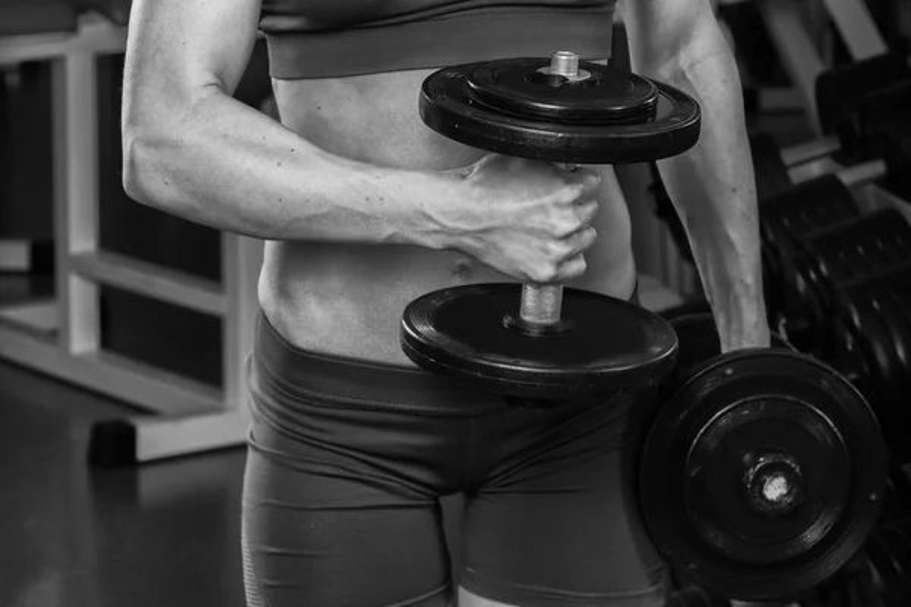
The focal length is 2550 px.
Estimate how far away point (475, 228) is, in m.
1.89
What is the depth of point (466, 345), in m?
1.91
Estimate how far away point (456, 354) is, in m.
1.88
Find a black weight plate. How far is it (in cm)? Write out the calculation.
Location: (559, 135)
Opposite edges: (422, 114), (696, 138)
Size in the image = √((696 - 422)² + (138 - 114)²) = 275 px
True size ≈ 19.8 cm
Depth = focal length × true size / size in the image = 2550 × 19.8 / 275 = 183.6 cm
